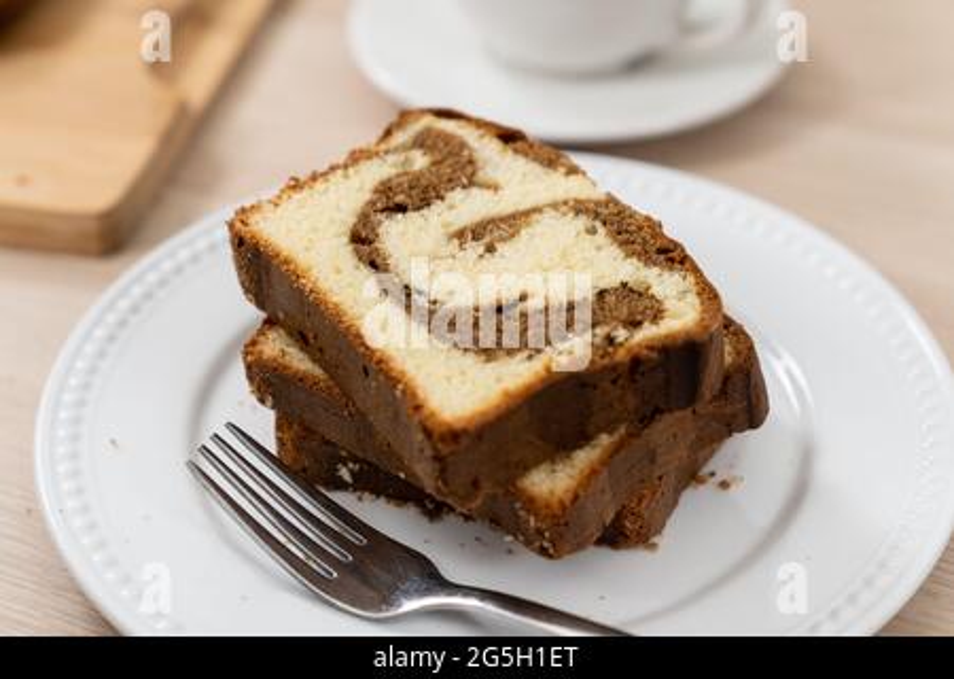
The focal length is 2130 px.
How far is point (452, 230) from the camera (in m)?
0.457
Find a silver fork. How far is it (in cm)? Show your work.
Pixel: (344, 546)
Endpoints: (191, 465), (620, 631)
Span in pixels = sqrt((620 - 191)^2 + (631 - 465)^2) = 460 px
Actual span ≈ 9.0 cm
Distance = focal length * actual span / span in pixels = 2130 * 9.0 / 460 = 41.7 cm
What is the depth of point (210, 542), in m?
0.424
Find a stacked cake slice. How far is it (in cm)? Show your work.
Pixel: (488, 336)
Endpoints: (230, 225), (726, 438)
Span in pixels = sqrt((726 - 230)^2 + (438 - 225)^2) = 540 px
Actual span ≈ 11.0 cm
Distance = focal length * actual span / span in pixels = 2130 * 11.0 / 540 = 43.4 cm
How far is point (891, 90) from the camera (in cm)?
58.3
